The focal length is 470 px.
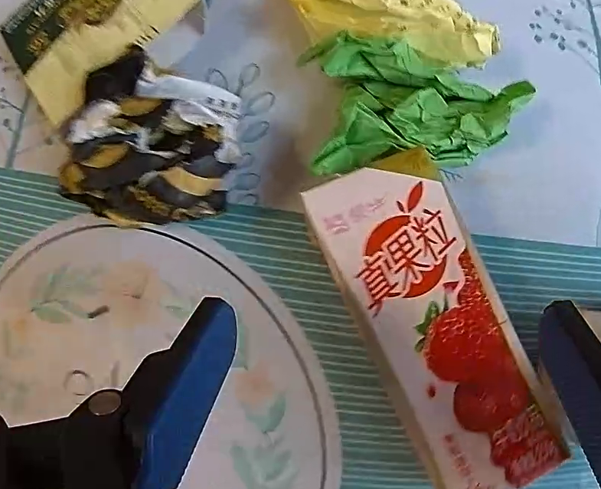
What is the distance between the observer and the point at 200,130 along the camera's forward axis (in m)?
0.166

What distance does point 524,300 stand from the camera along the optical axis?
190mm

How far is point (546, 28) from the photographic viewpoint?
213mm

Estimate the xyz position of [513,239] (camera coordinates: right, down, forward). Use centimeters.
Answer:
(9.4, -0.1, 19.5)

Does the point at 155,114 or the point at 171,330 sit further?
the point at 171,330

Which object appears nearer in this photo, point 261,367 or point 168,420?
point 168,420

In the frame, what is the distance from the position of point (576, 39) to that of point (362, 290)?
0.626 feet

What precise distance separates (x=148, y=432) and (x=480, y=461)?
0.116 metres

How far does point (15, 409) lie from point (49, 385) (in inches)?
1.12

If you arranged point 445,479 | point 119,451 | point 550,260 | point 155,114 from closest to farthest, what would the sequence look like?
point 119,451 < point 445,479 < point 155,114 < point 550,260

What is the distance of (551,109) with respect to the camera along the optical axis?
0.205 meters

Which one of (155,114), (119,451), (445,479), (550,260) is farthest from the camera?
(550,260)

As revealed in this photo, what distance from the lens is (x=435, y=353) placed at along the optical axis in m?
0.149

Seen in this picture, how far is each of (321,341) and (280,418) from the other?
0.038 m

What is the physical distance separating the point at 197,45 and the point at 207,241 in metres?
0.101

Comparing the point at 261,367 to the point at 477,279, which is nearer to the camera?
the point at 477,279

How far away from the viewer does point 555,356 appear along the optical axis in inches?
3.72

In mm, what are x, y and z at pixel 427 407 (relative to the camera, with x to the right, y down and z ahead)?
(40, 55, 146)

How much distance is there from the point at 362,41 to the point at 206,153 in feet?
0.246

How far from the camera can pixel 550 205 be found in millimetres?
197

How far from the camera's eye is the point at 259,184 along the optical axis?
0.207 meters

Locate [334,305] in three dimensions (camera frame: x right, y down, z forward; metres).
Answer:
(0.014, 0.025, 0.196)

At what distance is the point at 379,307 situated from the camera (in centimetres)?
15.3
